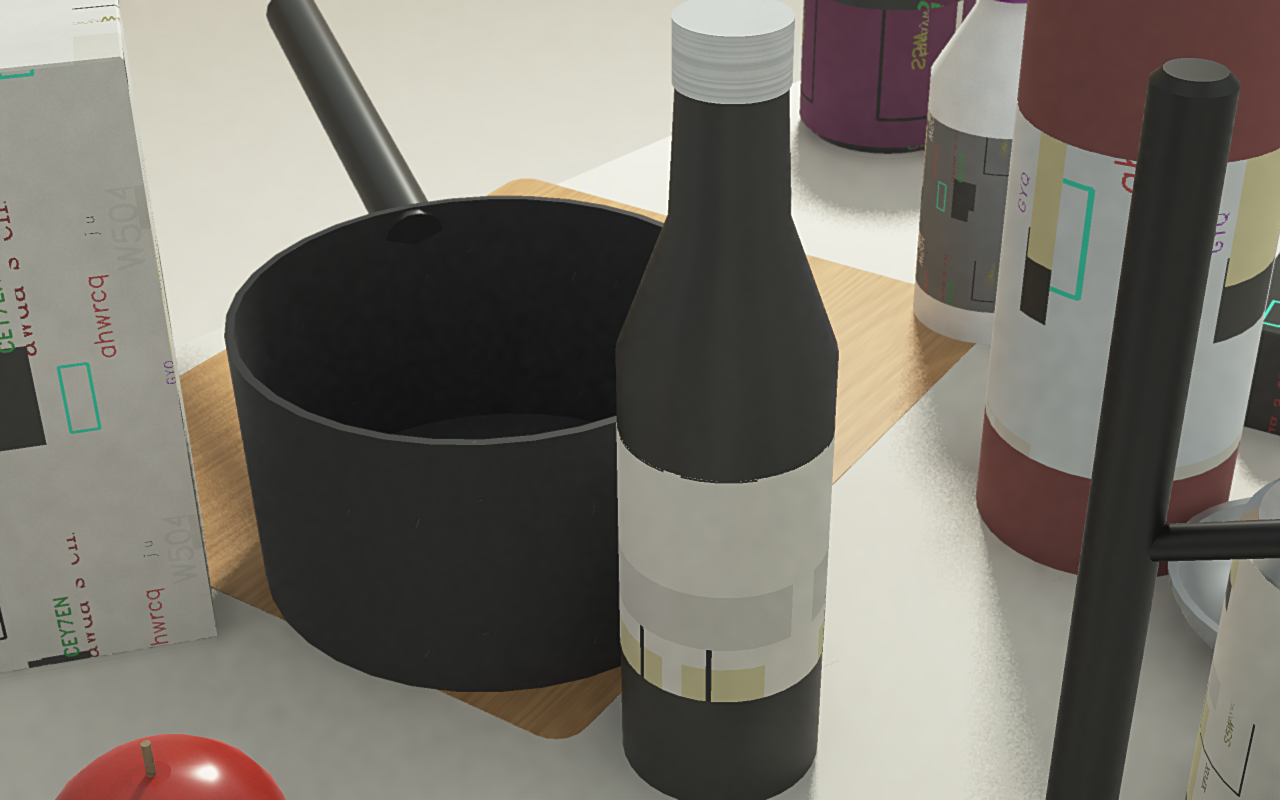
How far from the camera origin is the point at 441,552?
556 millimetres

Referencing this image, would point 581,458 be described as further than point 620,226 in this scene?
No

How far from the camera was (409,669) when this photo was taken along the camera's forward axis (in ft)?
1.920

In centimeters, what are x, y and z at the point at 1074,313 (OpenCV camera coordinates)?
(13.9, -2.8, 59.0)

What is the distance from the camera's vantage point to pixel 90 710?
1.906 feet

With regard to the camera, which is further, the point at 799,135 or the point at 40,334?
the point at 799,135

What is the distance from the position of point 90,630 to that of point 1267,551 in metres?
0.396

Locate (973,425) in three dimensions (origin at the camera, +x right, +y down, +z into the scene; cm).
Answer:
(13.0, 1.0, 72.0)

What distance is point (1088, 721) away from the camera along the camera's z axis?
1.199 ft

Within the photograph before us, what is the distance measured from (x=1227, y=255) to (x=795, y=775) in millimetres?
209

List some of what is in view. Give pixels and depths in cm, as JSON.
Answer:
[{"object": "bottle", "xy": [725, 435], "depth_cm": 47.5}]

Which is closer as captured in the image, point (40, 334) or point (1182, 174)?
point (1182, 174)

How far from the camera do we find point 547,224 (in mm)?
680

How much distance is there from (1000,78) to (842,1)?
8.06 inches

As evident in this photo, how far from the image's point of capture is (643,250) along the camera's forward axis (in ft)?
2.187

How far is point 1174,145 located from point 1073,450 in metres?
0.322

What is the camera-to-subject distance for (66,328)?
1.776ft

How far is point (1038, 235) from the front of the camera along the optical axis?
23.24 inches
